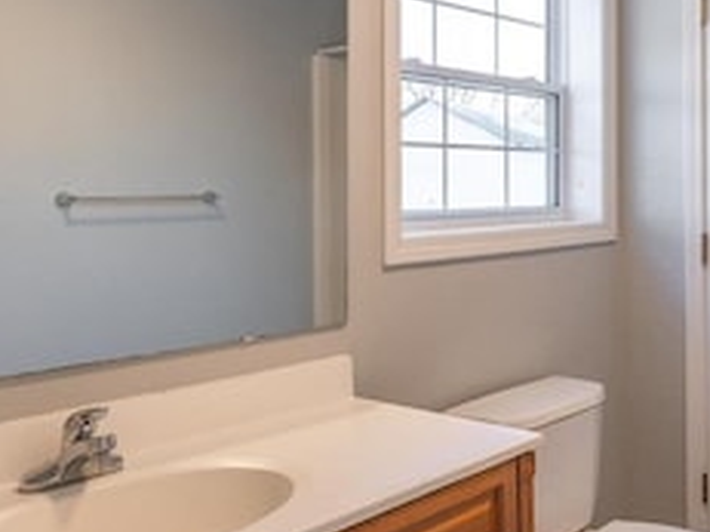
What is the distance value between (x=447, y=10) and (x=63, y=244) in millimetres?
1229

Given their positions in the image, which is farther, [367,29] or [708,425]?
[708,425]

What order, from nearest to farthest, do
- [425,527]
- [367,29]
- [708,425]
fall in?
[425,527] < [367,29] < [708,425]

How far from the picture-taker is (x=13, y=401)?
1.45 metres

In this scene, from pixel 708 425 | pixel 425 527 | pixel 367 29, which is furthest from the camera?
pixel 708 425

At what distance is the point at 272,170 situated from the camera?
1.72 metres

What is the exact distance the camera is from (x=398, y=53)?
1.88 metres

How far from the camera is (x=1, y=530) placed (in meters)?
1.32

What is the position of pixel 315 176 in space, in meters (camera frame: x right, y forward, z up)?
(-0.06, 1.77, 0.19)

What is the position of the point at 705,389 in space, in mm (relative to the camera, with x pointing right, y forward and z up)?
(1070, 2365, -376)

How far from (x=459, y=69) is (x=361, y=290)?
0.75m

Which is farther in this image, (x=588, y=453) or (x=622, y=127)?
(x=622, y=127)

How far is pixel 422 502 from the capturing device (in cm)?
136

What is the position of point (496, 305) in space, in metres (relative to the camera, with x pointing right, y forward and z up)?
(0.39, 2.16, -0.10)

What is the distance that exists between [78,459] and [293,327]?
18.6 inches

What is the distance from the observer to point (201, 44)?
1.63 m

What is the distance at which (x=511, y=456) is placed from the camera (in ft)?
4.88

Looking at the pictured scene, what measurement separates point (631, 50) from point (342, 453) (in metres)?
1.64

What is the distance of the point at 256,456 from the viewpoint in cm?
152

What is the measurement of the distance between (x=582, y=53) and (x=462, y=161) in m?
0.58

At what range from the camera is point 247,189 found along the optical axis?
5.55 feet

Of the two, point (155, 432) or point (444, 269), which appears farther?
point (444, 269)

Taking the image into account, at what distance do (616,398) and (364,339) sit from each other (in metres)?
1.10
